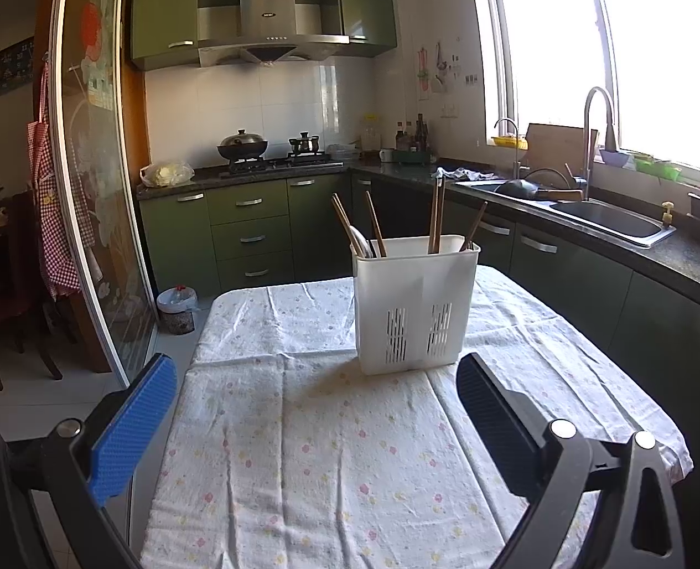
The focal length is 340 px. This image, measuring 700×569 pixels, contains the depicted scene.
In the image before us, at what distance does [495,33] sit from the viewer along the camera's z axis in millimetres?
1351

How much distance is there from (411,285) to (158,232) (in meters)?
1.783

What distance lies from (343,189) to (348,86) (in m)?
0.978

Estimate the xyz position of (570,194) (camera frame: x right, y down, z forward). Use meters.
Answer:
(0.734, -0.279, 0.924)

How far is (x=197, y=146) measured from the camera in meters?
2.064

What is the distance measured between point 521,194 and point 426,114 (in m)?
1.205

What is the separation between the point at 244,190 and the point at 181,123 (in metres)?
0.822

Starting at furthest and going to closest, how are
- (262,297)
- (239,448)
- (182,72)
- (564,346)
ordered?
(182,72) > (262,297) > (564,346) > (239,448)

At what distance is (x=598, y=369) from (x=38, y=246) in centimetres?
177.1

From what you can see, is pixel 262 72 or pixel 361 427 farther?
pixel 262 72

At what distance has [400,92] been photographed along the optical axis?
2.115 meters

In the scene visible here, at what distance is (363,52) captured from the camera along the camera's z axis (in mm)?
2104

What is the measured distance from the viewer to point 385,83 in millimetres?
2220

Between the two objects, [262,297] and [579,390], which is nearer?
[579,390]

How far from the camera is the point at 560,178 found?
1.118 metres

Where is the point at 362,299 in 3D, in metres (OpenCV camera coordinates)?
(0.013, 0.017, 0.371)

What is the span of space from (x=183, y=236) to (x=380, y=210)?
3.660 ft

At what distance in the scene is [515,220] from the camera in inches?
35.32

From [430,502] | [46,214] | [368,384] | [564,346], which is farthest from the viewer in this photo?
[46,214]

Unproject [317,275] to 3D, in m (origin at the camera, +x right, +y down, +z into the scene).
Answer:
(-0.208, -0.059, 2.211)

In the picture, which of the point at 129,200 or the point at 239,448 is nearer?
the point at 239,448

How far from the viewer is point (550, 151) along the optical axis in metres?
1.209

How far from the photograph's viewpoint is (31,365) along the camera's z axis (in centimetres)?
128.4
